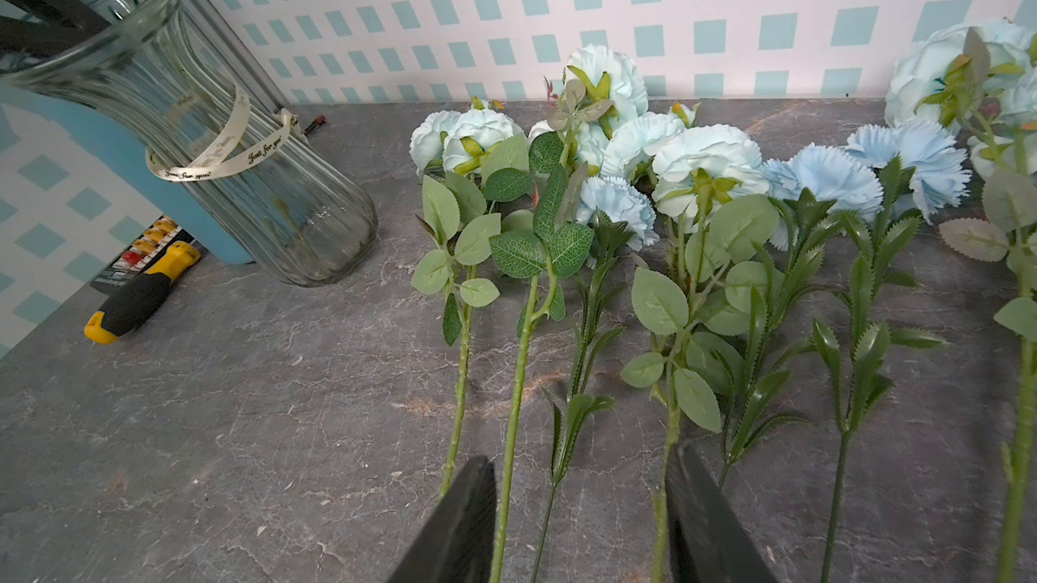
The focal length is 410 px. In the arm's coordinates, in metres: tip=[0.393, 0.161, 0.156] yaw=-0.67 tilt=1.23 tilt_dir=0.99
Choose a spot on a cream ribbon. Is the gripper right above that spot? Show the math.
Cream ribbon: at (216, 152)
Spot straight below the gripper: (644, 582)
Offset right in the image ≈ -0.253 m
Offset up in the image ≈ 0.210 m
Image right, in the arm's axes = (cos(yaw), sin(yaw)) = (cos(-0.67), sin(-0.67)) = (0.784, -0.621)
Image up, in the arm's axes = (-sin(yaw), cos(yaw)) = (0.621, 0.784)
Move = offset right × image right + offset up × image up = -0.253 × (0.784, -0.621) + 0.210 × (0.621, 0.784) = (-0.068, 0.322) m
Target = tip + move = (0.393, 0.161) + (-0.068, 0.322) = (0.325, 0.483) m
Length of the move = √((-0.068)² + 0.322²) = 0.329 m
Lined up (within 0.02 m)? 0.329 ≥ 0.02, so no
